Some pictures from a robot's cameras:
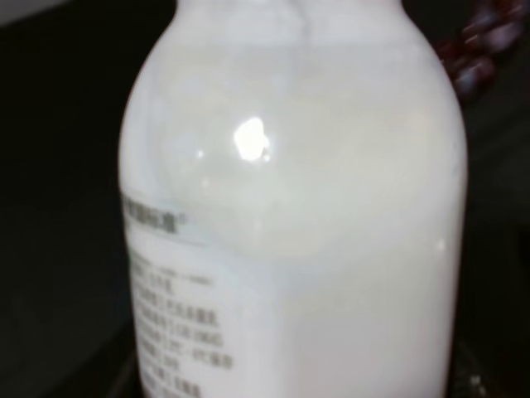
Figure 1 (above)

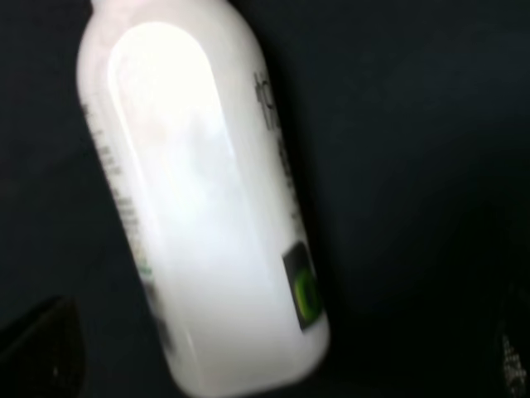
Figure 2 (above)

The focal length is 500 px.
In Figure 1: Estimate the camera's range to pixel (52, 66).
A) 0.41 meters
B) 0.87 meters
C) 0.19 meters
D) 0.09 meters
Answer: A)
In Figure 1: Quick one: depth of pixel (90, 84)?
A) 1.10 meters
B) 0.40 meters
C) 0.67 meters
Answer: B)
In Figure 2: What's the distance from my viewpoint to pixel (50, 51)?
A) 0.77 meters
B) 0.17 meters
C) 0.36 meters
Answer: B)
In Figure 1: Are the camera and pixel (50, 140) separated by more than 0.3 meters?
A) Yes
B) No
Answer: A)
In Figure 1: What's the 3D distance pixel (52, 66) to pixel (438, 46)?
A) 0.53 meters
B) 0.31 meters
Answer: B)
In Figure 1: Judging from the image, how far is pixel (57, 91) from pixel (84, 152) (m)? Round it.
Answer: 0.06 meters
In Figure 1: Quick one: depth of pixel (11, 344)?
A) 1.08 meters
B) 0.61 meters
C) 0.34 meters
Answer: C)
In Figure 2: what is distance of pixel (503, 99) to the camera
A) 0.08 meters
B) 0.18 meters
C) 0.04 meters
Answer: B)
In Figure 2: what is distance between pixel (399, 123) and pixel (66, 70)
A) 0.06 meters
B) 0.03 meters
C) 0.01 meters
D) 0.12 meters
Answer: D)
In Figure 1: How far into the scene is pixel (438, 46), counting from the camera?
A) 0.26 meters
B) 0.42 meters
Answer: B)
